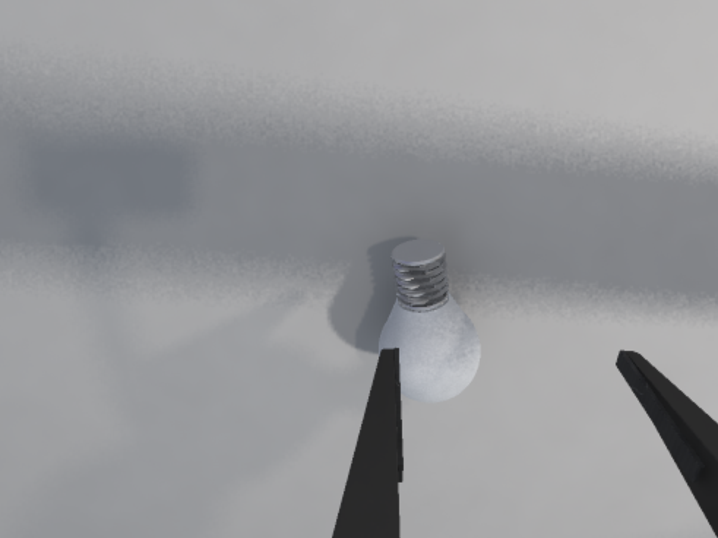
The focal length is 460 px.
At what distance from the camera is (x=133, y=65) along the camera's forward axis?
0.208 metres

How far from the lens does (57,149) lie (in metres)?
0.230

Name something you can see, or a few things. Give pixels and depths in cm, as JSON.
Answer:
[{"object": "bulb", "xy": [429, 326], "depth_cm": 21.3}]

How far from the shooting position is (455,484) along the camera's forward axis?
12.77 inches

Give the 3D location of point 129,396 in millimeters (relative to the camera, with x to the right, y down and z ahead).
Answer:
(-139, 77, 304)

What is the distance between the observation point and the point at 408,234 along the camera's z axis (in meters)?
0.237

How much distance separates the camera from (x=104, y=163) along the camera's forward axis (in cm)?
23.1

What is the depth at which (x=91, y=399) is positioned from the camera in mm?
307

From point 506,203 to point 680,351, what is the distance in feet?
0.478

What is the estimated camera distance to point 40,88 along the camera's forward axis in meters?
0.217

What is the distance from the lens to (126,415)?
312 millimetres

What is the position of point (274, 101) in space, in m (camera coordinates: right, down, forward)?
(-0.038, -0.078, 0.210)
